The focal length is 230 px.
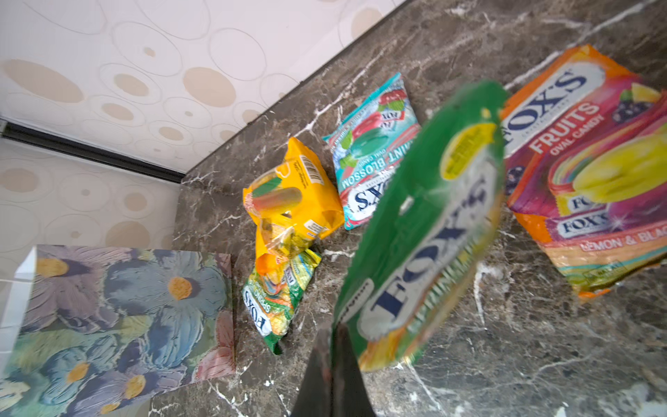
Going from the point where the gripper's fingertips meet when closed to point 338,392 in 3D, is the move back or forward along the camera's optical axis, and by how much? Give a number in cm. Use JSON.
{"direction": "back", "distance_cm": 3.1}

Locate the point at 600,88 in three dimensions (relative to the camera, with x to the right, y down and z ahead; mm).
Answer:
(198, -82, 172)

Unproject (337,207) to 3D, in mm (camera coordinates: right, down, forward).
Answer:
(5, 1, 299)

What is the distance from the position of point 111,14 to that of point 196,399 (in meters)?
0.672

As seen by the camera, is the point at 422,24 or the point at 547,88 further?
the point at 422,24

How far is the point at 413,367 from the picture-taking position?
24.0cm

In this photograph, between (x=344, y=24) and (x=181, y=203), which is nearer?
(x=344, y=24)

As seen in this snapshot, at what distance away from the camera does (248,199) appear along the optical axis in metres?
0.349

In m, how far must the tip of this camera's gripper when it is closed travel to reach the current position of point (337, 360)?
0.022

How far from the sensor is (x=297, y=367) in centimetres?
33.3

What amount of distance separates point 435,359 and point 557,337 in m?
0.099

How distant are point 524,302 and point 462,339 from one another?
2.41 inches

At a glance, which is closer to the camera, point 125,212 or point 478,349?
point 478,349

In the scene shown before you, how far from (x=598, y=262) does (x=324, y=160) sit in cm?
31.5

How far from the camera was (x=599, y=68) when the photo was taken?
0.591ft

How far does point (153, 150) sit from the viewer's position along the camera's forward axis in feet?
2.310

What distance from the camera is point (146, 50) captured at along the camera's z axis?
0.427 meters

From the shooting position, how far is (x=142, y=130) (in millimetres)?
624

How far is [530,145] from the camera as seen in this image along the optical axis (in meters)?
0.188

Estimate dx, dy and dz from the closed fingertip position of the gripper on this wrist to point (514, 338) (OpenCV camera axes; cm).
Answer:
(15.4, 5.4, 10.2)

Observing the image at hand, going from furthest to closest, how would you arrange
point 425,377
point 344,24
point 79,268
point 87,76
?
point 87,76
point 344,24
point 79,268
point 425,377

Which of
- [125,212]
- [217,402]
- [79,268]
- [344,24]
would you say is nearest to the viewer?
[79,268]

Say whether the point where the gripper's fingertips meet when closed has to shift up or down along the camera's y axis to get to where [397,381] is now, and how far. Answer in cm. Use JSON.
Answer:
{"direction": "down", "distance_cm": 12.2}

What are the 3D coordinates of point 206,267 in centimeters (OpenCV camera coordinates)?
(-23.7, 10.7, 43.4)

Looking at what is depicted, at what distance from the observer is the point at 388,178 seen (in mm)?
273

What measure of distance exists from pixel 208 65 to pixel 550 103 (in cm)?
53.7

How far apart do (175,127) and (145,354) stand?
20.41 inches
